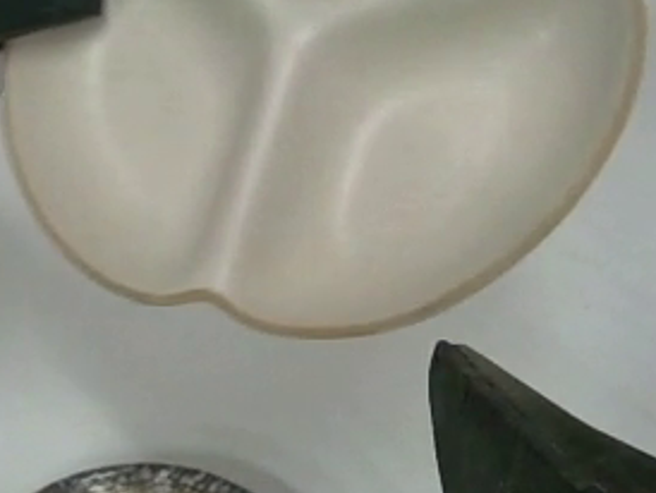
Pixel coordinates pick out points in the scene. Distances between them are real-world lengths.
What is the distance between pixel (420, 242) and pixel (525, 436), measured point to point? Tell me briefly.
Around 0.163 meters.
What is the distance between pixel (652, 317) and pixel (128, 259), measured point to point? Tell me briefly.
Around 0.255 meters.
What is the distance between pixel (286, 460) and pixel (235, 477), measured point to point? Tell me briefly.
Around 0.027 meters.
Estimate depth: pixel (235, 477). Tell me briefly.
Maybe 0.467 meters.
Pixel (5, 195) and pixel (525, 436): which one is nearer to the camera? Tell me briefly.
That's pixel (525, 436).
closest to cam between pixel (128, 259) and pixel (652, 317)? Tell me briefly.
Pixel (128, 259) is closer to the camera.
